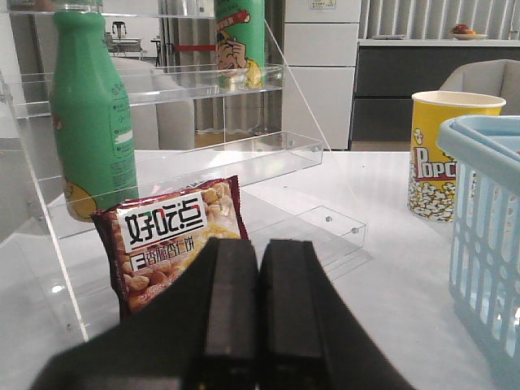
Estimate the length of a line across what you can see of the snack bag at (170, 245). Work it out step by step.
Physical size ≈ 13.3 cm
Edges: (109, 263), (243, 225)
Size in pixels = √((243 − 109)² + (263 − 225)²) = 139 px
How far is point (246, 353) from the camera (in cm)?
7.0
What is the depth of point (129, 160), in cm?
37.4
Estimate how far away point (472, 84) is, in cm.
167.6
